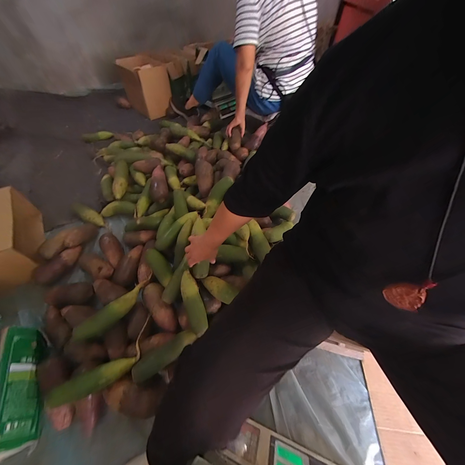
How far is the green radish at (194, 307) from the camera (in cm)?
60.2
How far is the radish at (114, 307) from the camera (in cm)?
61.1
